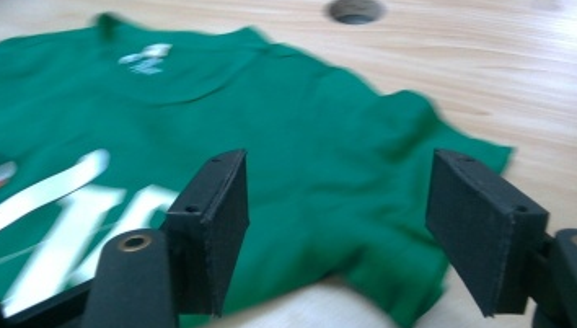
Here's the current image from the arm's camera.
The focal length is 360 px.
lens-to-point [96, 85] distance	25.3 cm
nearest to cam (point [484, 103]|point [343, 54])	point [484, 103]
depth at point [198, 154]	20.1 cm
